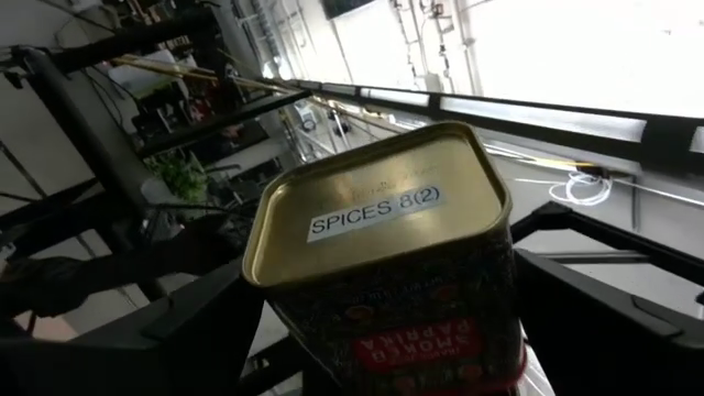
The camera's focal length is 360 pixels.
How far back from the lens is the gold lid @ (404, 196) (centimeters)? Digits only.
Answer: 9.5
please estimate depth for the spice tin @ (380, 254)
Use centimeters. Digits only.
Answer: 8.4
